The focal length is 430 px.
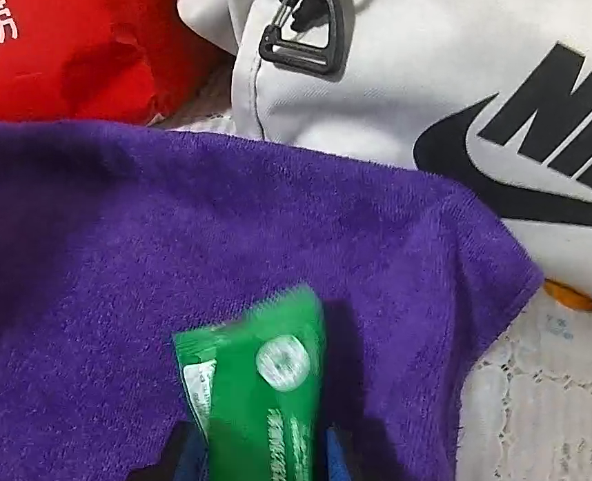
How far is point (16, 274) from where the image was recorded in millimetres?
167

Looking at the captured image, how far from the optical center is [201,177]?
173 millimetres

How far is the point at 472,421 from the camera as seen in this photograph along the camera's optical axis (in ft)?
0.434

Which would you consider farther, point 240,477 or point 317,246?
point 317,246

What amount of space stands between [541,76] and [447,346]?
0.089 m

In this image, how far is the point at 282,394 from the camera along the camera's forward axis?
4.68 inches

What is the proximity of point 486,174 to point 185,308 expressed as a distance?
0.119 metres

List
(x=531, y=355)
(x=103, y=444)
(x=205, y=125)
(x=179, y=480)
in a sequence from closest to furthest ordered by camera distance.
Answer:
(x=179, y=480) → (x=103, y=444) → (x=531, y=355) → (x=205, y=125)

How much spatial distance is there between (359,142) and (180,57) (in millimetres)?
122

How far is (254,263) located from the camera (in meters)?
0.164

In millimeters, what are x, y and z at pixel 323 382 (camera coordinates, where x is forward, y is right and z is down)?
(130, 9, 45)

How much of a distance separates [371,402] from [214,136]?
0.117m

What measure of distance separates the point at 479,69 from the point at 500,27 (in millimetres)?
16

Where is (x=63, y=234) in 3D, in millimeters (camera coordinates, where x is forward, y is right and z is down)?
(179, -109, -7)

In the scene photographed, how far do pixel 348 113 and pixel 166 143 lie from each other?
75mm

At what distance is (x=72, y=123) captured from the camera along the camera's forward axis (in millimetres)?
181

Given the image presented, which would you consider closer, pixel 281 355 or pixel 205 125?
pixel 281 355

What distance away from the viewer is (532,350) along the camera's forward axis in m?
0.149

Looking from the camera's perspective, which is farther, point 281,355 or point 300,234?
point 300,234

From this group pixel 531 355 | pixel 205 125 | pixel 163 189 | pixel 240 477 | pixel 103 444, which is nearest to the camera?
pixel 240 477

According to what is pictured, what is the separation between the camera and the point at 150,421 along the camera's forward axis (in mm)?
127

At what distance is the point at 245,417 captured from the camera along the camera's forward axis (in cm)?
11.5

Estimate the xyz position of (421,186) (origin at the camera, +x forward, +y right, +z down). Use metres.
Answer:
(0.144, 0.044, -0.020)
